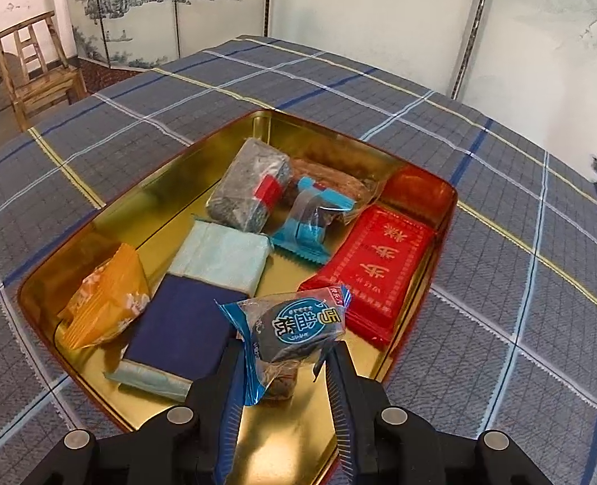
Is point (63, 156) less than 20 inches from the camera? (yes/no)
Yes.

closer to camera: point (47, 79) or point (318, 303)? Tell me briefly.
Point (318, 303), it seems.

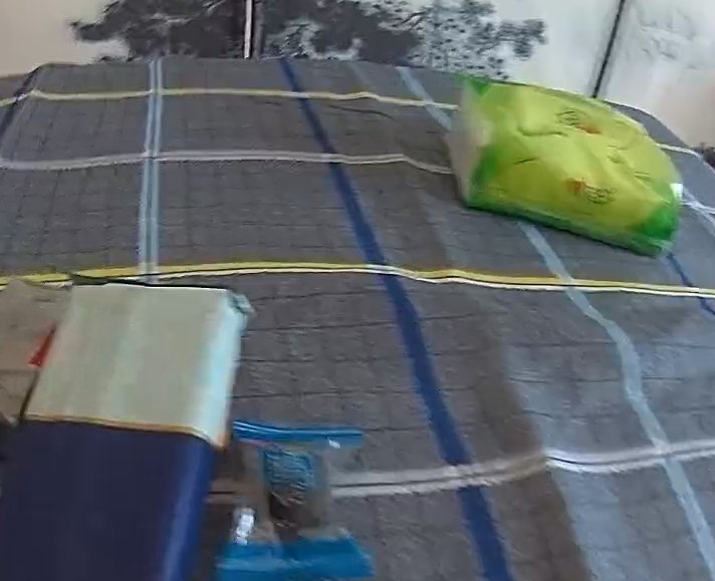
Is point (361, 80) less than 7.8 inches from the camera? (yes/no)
No.

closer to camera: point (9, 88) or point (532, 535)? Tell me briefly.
Point (532, 535), it seems.

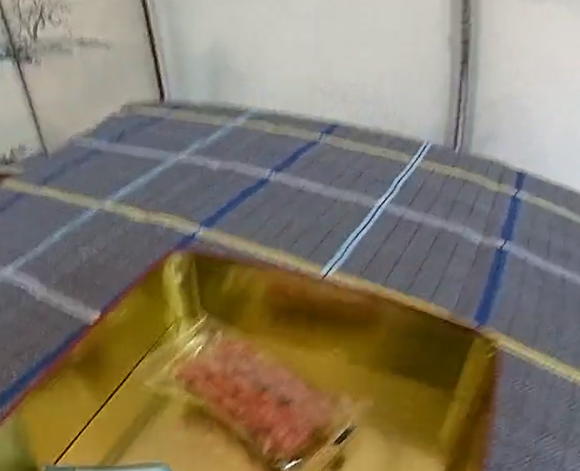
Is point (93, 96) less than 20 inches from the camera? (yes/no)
No.

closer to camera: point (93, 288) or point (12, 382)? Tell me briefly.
Point (12, 382), it seems.

